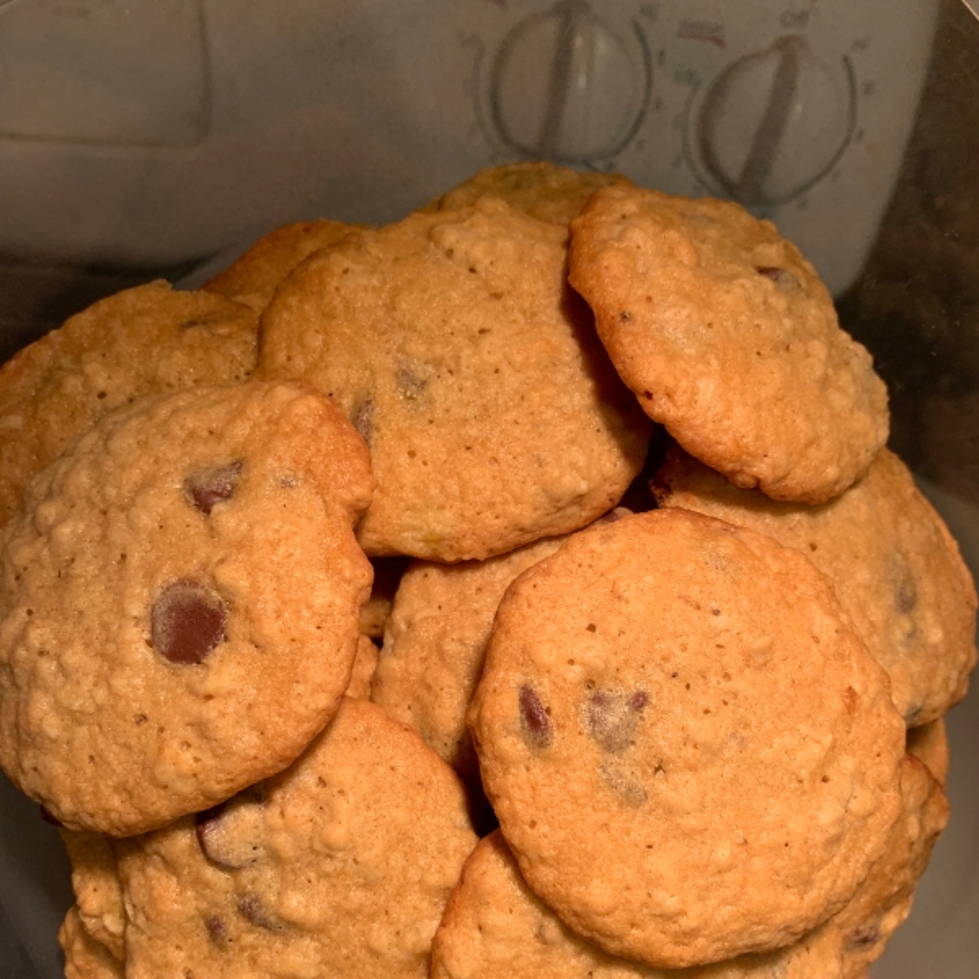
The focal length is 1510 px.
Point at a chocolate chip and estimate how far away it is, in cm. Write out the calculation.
Position in the image: (186, 622)
Endpoints: (181, 664), (193, 581)
Span in pixels = sqrt((193 - 181)^2 + (664 - 581)^2) = 84 px
Physical span: about 1.4 cm
Depth = focal length * physical span / span in pixels = 1510 * 1.4 / 84 = 25.2 cm
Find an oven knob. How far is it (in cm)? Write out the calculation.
Position in the image: (775, 123)
Endpoints: (717, 185), (844, 57)
Span in pixels = sqrt((844 - 717)^2 + (185 - 57)^2) = 180 px
Physical span: about 4.0 cm
Depth = focal length * physical span / span in pixels = 1510 * 4.0 / 180 = 33.6 cm
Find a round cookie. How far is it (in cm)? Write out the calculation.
Position in the image: (686, 741)
Endpoints: (588, 532), (784, 943)
Span in pixels = sqrt((784 - 588)^2 + (943 - 532)^2) = 455 px
Physical span: about 7.5 cm
Depth = focal length * physical span / span in pixels = 1510 * 7.5 / 455 = 24.9 cm
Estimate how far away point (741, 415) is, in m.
0.254
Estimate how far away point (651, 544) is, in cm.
25.6
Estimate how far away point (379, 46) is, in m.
0.327
